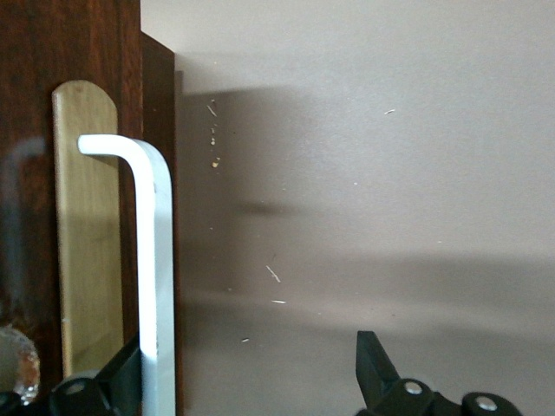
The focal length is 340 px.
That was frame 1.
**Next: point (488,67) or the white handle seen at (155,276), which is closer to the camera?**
the white handle seen at (155,276)

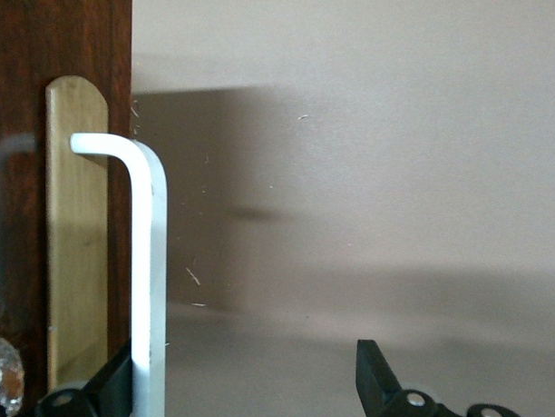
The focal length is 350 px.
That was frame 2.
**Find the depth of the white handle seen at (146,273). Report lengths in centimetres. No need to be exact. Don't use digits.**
twelve centimetres

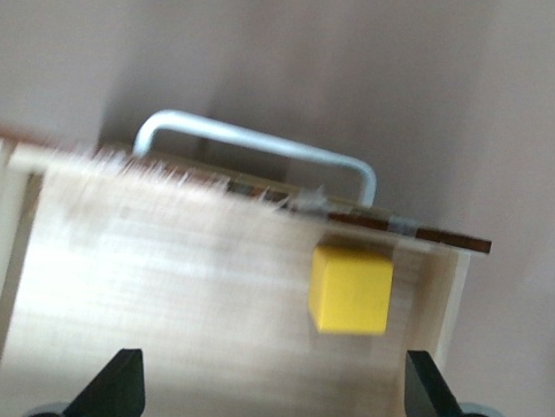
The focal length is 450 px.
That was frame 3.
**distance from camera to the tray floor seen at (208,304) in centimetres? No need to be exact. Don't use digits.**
thirty-four centimetres

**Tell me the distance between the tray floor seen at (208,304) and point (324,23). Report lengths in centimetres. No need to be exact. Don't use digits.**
twenty-nine centimetres

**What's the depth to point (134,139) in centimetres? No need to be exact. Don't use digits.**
forty-three centimetres

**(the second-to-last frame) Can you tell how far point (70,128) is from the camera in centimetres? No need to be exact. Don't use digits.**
thirteen centimetres

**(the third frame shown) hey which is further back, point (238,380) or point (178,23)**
point (178,23)

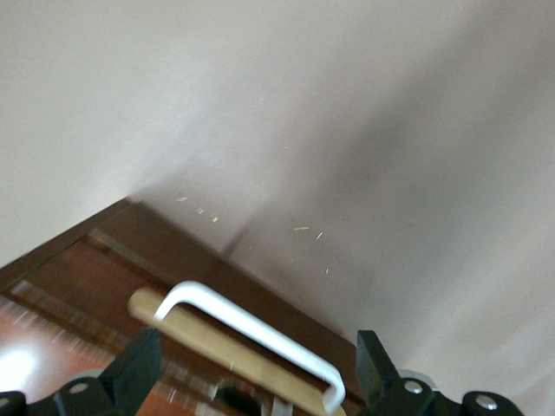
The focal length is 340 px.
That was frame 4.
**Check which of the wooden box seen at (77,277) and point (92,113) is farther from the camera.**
point (92,113)

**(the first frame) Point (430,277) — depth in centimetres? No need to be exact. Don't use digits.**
twenty-four centimetres

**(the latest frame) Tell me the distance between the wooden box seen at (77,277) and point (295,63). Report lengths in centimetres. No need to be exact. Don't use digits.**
twenty-eight centimetres

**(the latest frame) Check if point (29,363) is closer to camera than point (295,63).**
yep

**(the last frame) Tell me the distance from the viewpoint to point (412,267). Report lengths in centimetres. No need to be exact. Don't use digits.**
forty-two centimetres

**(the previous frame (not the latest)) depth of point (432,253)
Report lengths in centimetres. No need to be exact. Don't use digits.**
thirty-five centimetres

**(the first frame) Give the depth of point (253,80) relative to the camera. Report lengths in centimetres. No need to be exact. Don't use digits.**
twenty-six centimetres

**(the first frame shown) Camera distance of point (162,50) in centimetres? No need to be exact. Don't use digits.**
twenty-six centimetres

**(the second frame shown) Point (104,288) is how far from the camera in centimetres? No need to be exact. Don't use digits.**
fifteen centimetres

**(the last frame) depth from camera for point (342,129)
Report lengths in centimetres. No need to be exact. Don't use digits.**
thirty-seven centimetres

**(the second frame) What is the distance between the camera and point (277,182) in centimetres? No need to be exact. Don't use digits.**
twenty-six centimetres

